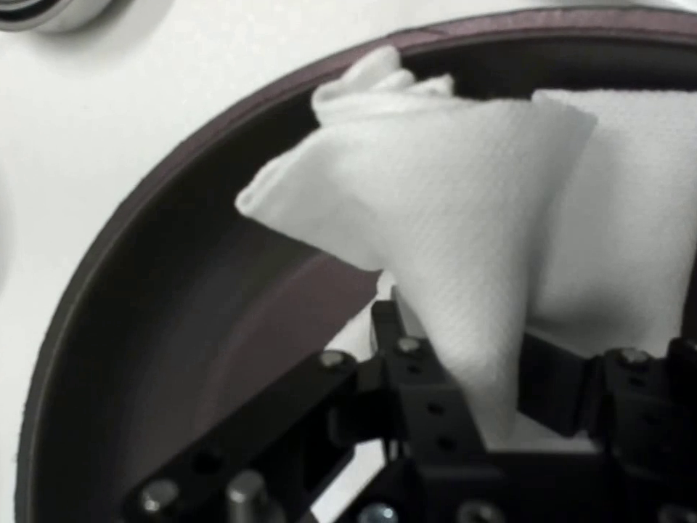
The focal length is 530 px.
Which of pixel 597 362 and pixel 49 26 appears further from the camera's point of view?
pixel 49 26

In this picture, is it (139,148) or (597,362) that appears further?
(139,148)

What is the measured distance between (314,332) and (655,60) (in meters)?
0.132

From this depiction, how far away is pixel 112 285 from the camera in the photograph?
6.47 inches

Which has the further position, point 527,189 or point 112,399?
point 112,399

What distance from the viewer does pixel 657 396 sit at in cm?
10.2

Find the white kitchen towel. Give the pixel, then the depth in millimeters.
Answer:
[451,181], 123 millimeters

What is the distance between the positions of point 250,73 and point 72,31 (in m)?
0.096

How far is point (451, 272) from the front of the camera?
0.127 meters

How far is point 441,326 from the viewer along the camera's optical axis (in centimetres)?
13.0

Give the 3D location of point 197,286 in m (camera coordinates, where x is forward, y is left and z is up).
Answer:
(0.185, 0.053, -0.009)

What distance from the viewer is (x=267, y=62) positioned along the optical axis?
20.8 centimetres

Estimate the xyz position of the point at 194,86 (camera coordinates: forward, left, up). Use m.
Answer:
(0.220, 0.064, 0.073)

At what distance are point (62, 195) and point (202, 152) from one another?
0.138m

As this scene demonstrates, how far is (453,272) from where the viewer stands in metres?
0.127

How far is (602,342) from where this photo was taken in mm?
149

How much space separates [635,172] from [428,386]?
0.080 metres

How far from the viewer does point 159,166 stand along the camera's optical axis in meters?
0.153
